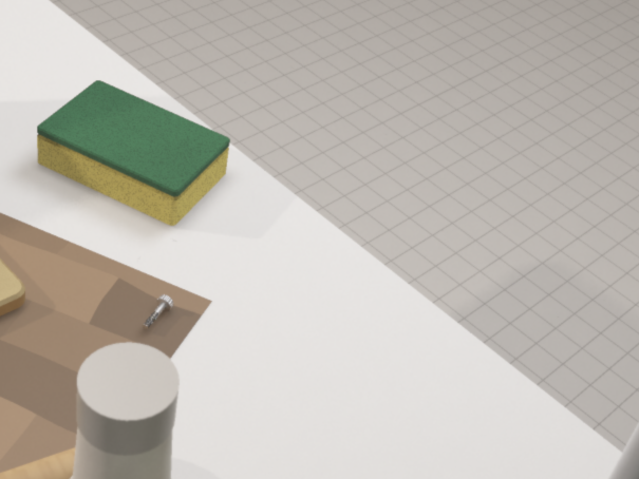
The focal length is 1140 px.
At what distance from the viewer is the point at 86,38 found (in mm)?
871

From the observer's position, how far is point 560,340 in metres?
1.573

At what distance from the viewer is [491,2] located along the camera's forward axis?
2.235m

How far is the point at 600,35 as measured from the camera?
2210 mm

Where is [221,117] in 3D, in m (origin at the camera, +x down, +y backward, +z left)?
(-0.194, -1.824, 0.156)

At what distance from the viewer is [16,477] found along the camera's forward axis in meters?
0.550

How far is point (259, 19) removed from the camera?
205.4 centimetres

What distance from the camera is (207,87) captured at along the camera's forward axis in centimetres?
187.9

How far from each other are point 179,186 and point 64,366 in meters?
0.141

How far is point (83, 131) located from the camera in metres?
0.740

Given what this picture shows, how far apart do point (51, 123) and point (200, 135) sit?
9.5 centimetres

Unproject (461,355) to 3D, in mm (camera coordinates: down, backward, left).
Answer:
(70, -690, -86)

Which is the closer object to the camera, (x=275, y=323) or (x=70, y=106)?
(x=275, y=323)

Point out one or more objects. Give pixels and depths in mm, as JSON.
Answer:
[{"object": "sponge", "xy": [133, 151], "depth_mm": 733}, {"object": "bolt", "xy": [162, 305], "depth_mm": 672}]

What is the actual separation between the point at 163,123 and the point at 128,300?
0.137 meters

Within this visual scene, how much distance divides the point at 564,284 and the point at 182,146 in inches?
40.45
